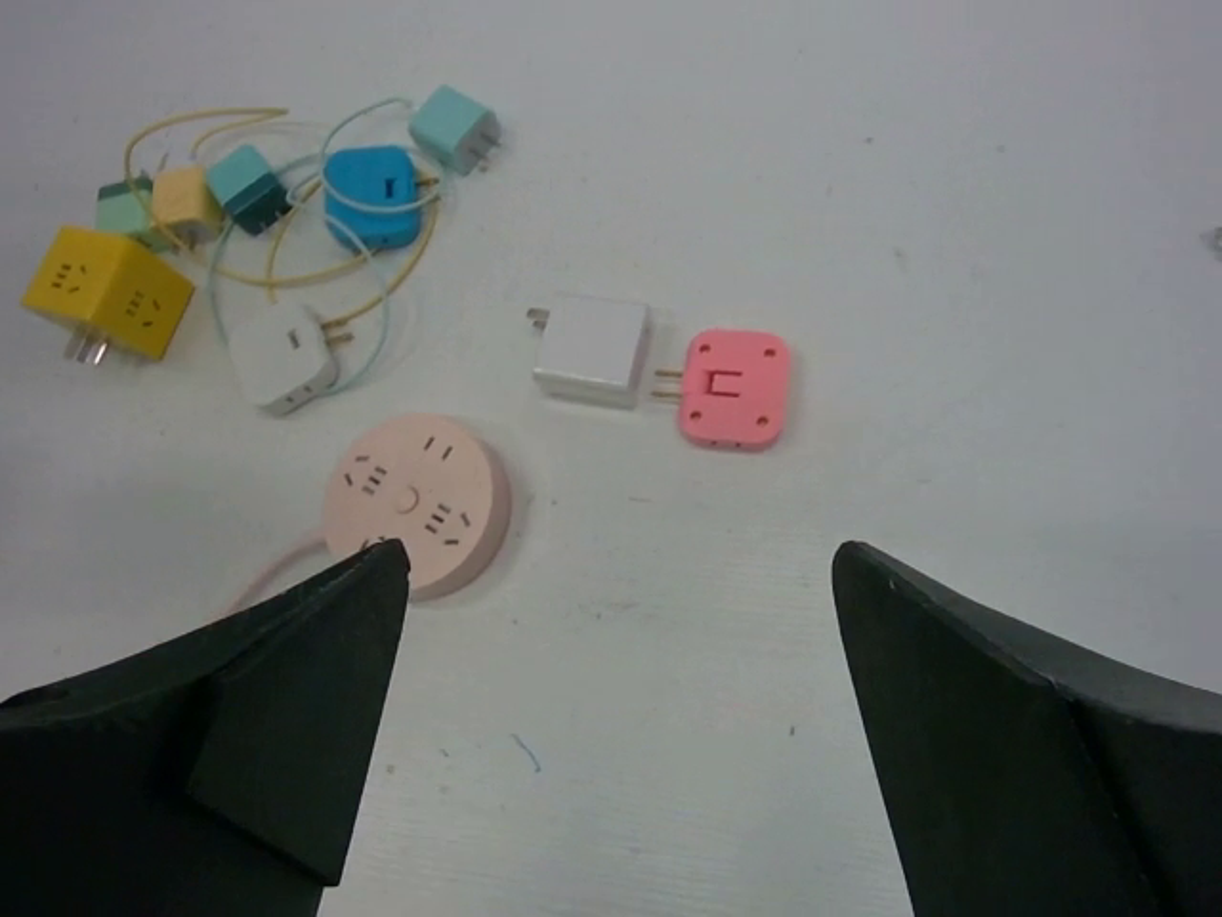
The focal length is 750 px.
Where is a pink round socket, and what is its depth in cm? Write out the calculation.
Position in the image: (417, 482)
Edges: (342, 460), (499, 547)
Size in pixels = √((499 - 342)² + (547 - 460)²) = 179 px
Physical size ≈ 10.1 cm
Depth = focal length × physical size / size in pixels = 750 × 10.1 / 179 = 42.3 cm
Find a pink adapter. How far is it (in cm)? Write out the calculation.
Position in the image: (732, 392)
Edges: (717, 448), (725, 329)
Size in pixels = √((725 - 717)² + (448 - 329)²) = 119 px
Physical size ≈ 6.8 cm
Depth = focal length × physical size / size in pixels = 750 × 6.8 / 119 = 42.9 cm
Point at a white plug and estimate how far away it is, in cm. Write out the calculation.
Position in the image: (287, 367)
Edges: (238, 379), (324, 336)
Size in pixels = √((324 - 238)² + (379 - 336)²) = 96 px
Physical size ≈ 6.0 cm
Depth = focal length × physical size / size in pixels = 750 × 6.0 / 96 = 46.9 cm
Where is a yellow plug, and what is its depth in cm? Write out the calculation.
Position in the image: (100, 285)
Edges: (87, 335), (138, 243)
Size in pixels = √((138 - 87)² + (335 - 243)²) = 105 px
Physical size ≈ 6.5 cm
Depth = focal length × physical size / size in pixels = 750 × 6.5 / 105 = 46.4 cm
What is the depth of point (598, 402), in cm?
43.5
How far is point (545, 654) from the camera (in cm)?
39.8
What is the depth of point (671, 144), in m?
0.479
